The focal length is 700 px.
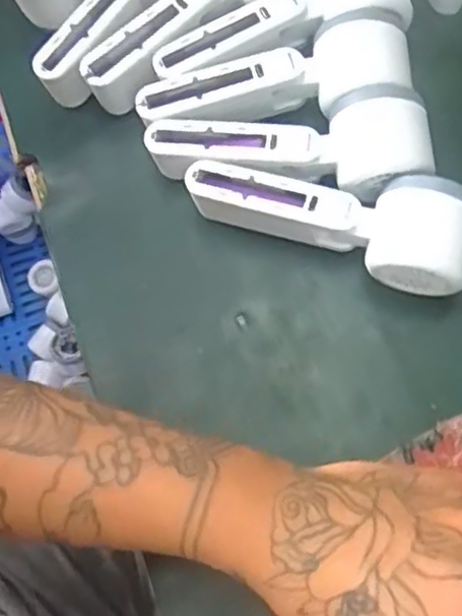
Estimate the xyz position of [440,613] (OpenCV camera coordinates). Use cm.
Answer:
(8.0, 11.4, 26.7)

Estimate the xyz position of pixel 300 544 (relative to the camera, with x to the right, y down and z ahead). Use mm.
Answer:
(29, 95, 292)

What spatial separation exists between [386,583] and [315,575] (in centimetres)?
2.9

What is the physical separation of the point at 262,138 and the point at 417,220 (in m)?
0.101

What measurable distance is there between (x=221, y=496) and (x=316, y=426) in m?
0.097

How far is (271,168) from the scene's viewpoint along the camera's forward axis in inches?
15.64

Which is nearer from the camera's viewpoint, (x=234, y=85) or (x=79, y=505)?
(x=79, y=505)

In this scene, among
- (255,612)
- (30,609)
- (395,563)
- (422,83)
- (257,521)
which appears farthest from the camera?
(30,609)

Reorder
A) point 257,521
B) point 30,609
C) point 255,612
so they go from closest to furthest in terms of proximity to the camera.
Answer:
point 257,521
point 255,612
point 30,609

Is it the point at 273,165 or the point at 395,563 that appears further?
the point at 273,165

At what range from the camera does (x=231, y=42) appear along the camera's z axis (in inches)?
16.43

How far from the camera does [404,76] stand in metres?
0.396

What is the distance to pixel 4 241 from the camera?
1.204m

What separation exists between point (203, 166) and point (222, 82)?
0.055m

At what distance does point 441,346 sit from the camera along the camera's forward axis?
1.305 ft

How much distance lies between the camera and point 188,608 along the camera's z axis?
390mm

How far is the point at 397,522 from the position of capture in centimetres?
28.7

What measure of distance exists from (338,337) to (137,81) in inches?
7.76

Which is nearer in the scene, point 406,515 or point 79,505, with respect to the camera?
point 406,515

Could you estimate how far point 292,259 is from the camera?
419 millimetres

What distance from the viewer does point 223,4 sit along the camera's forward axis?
0.422m

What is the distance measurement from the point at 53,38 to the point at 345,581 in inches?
13.60

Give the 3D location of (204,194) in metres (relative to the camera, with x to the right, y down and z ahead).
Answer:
(-0.014, -0.065, 0.396)
